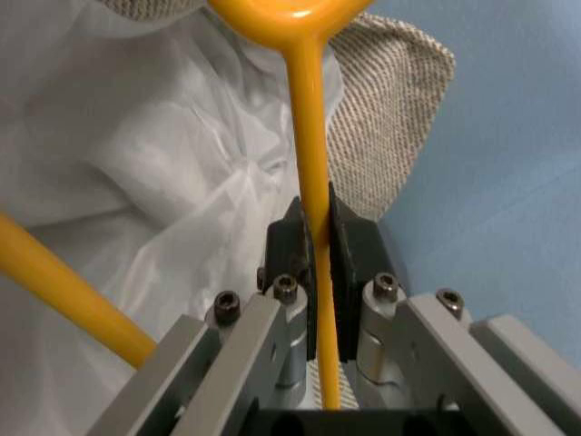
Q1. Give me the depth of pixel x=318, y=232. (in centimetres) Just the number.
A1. 12.2

